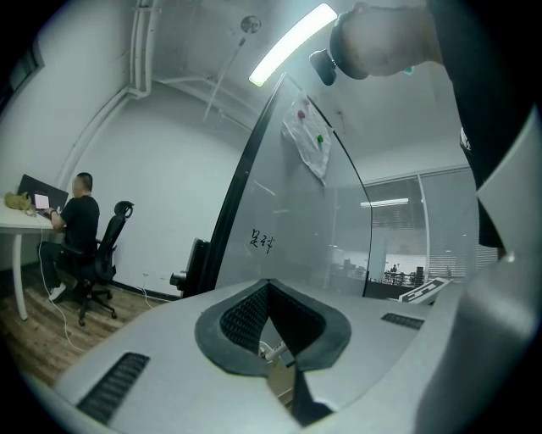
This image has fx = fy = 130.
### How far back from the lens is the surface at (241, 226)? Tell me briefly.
The distance between the lens and the surface at (241, 226) is 182mm.

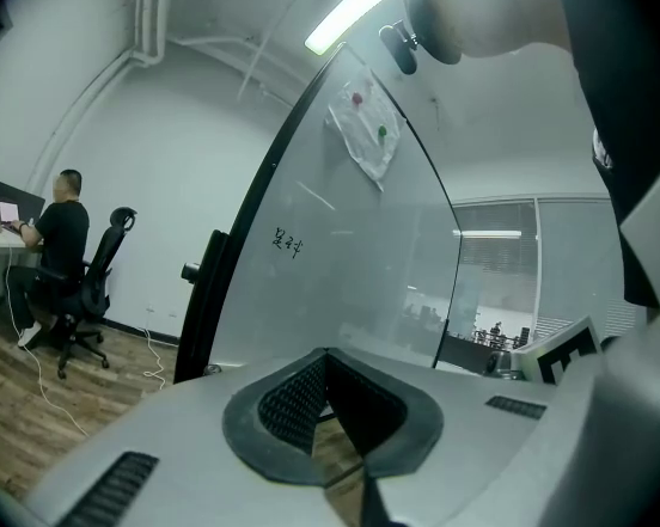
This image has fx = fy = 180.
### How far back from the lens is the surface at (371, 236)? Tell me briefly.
The distance between the lens and the surface at (371, 236) is 377mm.

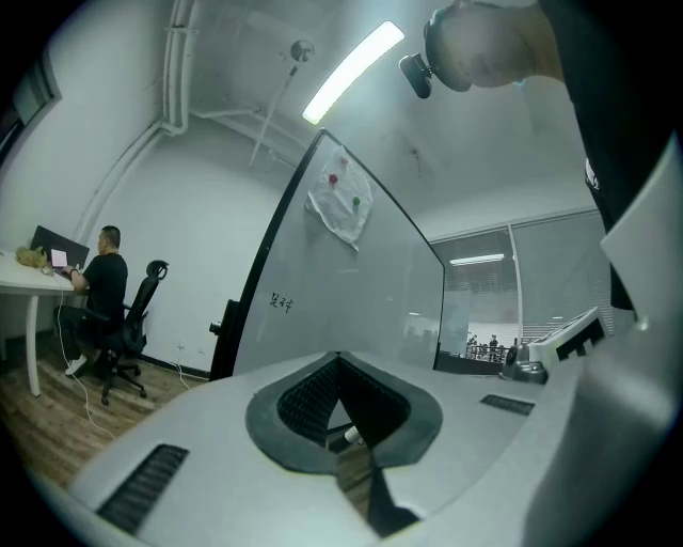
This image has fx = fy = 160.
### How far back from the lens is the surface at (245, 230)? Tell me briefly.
The distance between the lens and the surface at (245, 230) is 1911mm.

